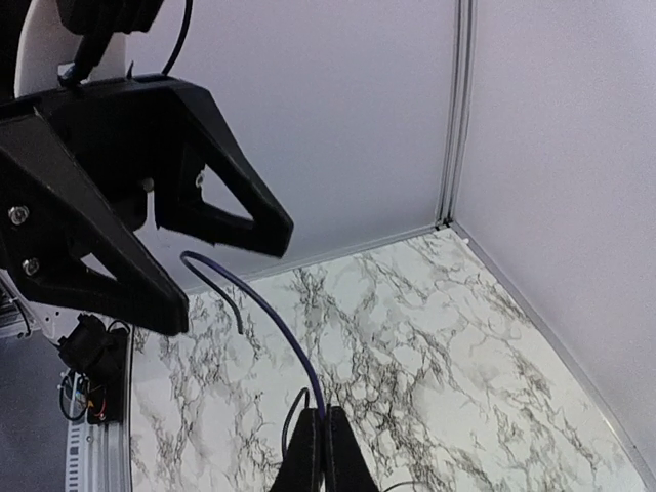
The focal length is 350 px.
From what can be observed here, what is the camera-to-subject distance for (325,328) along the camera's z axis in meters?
0.59

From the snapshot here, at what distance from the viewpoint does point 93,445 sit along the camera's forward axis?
1.376ft

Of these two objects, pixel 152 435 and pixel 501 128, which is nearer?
pixel 152 435

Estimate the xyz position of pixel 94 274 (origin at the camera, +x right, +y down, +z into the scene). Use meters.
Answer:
(-0.074, 0.010, 0.100)

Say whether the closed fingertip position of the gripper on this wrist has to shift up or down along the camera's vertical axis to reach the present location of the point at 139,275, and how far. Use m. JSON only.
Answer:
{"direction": "up", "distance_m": 0.044}

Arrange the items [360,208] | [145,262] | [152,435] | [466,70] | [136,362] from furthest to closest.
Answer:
[360,208], [466,70], [136,362], [152,435], [145,262]

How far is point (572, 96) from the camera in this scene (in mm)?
391

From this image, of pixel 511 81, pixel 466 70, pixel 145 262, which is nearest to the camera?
pixel 145 262

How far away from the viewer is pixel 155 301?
8.3 centimetres

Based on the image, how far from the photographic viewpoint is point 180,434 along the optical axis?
446mm

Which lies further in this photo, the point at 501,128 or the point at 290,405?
the point at 501,128

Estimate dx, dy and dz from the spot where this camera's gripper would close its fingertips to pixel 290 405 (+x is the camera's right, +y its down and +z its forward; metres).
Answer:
(-0.044, 0.186, 0.388)

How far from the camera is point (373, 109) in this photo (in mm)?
621

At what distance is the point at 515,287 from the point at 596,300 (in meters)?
0.19

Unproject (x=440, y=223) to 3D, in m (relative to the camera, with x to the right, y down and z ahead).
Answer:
(0.291, -0.046, 0.820)

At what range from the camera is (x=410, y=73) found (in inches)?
23.53

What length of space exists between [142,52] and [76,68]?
42.7 cm

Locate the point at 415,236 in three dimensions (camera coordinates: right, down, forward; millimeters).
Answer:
(213, -15, 768)

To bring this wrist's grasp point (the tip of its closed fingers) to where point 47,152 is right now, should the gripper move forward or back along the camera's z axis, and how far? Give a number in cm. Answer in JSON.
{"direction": "back", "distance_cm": 1.7}

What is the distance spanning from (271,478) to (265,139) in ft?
1.75

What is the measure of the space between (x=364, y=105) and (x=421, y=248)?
31.6 centimetres

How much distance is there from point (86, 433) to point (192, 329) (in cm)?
27.4

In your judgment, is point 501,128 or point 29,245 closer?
point 29,245

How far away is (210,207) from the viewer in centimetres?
15.0

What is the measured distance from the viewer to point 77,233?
0.258 ft

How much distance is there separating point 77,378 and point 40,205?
634 millimetres

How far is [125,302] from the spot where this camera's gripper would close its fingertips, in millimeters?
66
